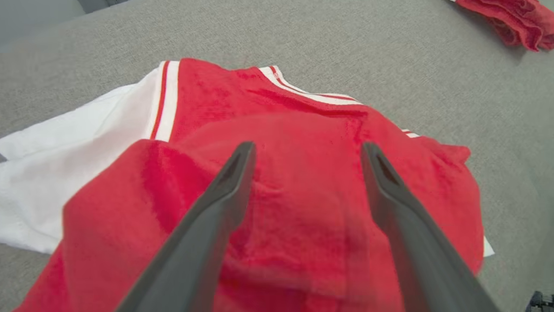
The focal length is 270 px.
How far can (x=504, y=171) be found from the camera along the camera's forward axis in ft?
0.777

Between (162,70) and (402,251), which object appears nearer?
(402,251)

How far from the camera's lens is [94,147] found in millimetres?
168

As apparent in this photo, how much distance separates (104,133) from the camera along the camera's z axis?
17.3cm

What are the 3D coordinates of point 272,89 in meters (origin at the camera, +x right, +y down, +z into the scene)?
(-0.004, -0.056, 0.219)

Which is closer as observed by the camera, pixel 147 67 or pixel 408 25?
pixel 147 67

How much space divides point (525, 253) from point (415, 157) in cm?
15.9

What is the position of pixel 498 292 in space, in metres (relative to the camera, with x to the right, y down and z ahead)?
(0.180, 0.113, 0.202)

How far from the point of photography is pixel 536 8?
0.859 feet

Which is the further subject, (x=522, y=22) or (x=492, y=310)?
(x=522, y=22)

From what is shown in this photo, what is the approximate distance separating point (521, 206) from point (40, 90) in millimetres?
442

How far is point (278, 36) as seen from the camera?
0.883 feet

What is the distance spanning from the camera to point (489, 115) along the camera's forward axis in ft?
0.849

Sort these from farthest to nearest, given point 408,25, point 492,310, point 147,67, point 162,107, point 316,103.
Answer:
point 408,25
point 147,67
point 316,103
point 162,107
point 492,310

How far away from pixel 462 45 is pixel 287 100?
255 mm

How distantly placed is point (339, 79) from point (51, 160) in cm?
22.6

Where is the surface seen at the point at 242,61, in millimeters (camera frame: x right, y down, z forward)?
(-32, -91, 251)

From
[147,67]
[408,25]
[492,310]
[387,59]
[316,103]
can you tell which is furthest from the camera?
[408,25]

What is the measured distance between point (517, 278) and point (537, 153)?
13.7 cm

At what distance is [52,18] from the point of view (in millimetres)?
490

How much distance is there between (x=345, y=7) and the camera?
0.994 feet

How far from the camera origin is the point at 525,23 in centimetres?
27.7

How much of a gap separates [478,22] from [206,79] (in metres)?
0.374
